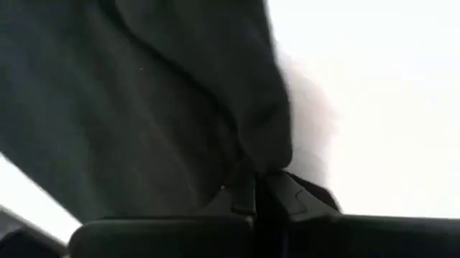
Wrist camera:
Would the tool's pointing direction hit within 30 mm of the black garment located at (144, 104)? no
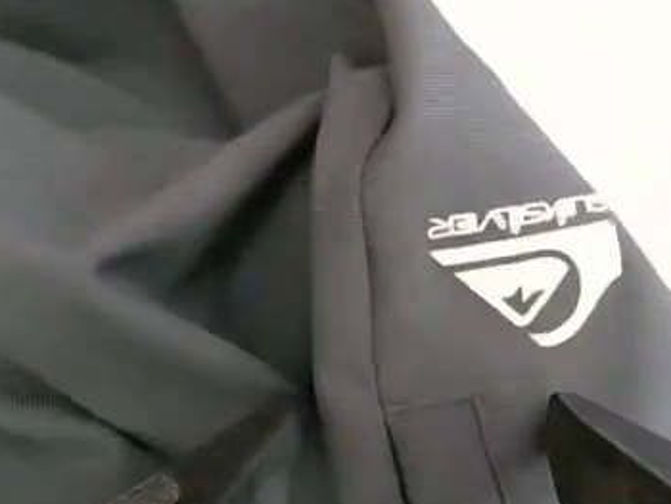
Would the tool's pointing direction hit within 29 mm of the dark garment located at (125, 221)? no
